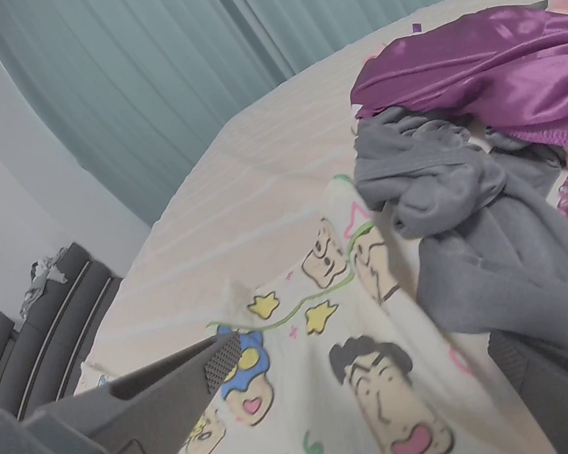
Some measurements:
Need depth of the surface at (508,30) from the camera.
Somewhere near 9.4 centimeters.

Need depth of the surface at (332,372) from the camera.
Somewhere near 10.4 centimeters.

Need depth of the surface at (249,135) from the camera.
Somewhere near 59.9 centimeters.

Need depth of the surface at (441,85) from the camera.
Somewhere near 12.6 centimeters.

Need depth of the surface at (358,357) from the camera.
Somewhere near 9.6 centimeters.

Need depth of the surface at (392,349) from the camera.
Somewhere near 8.2 centimeters.

